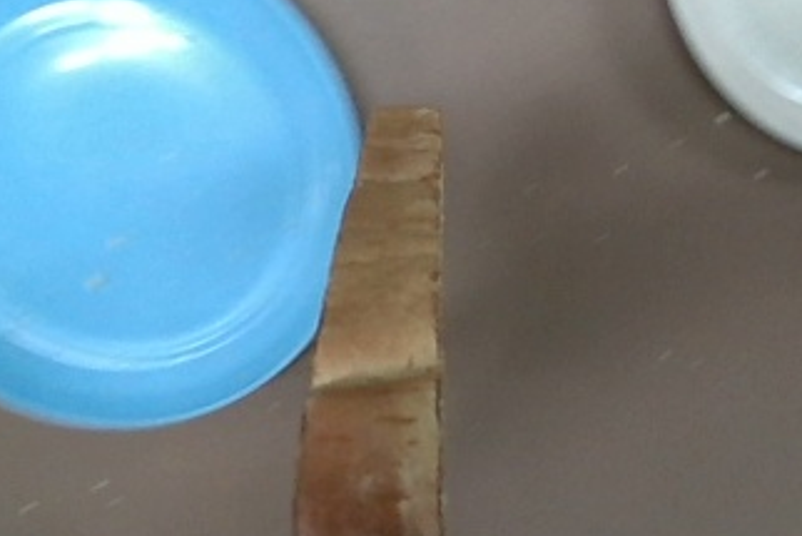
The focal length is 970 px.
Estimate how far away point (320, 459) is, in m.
0.120
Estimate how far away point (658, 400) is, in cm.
42.8
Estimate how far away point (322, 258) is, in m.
0.385
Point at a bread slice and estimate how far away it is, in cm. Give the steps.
Pixel: (374, 430)
Edge pixels: (302, 423), (442, 423)
Size in pixels = 442 - 302 = 140 px
True size ≈ 1.8 cm
Depth = focal length * true size / size in pixels = 970 * 1.8 / 140 = 12.5 cm
